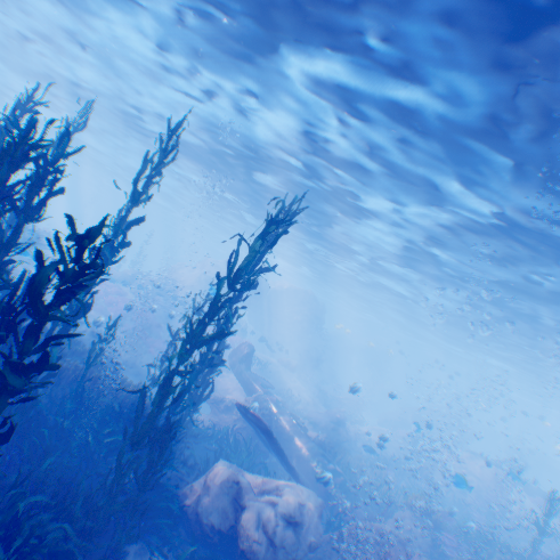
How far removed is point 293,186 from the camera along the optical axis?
2094 cm

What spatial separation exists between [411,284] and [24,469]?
27.3 meters

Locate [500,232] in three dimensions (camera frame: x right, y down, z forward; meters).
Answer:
(8.70, -1.97, 15.37)

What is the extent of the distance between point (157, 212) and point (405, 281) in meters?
50.0

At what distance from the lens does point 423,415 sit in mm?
40404

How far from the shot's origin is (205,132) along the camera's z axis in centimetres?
1927

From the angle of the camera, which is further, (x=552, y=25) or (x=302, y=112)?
(x=302, y=112)

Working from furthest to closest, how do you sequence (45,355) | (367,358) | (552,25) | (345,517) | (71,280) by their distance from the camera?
(367,358) → (345,517) → (552,25) → (45,355) → (71,280)

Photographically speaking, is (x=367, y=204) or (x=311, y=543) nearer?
(x=311, y=543)

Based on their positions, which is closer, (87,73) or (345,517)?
(345,517)

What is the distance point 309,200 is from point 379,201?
5243mm

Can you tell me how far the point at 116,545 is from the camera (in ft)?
24.0

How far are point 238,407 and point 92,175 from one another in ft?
197

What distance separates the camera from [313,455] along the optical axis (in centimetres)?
1607

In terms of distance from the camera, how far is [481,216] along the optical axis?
583 inches

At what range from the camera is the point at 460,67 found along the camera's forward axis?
873 centimetres

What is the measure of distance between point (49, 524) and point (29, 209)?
5573 millimetres

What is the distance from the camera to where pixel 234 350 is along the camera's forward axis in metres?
21.7

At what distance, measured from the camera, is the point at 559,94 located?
836 cm

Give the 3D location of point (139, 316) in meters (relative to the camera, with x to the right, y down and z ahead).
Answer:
(-10.58, 2.68, 26.59)

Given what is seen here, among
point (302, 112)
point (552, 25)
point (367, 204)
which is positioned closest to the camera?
point (552, 25)

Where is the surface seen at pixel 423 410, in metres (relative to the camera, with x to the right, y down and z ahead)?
(15.00, 13.68, 41.04)

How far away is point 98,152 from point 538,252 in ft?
131
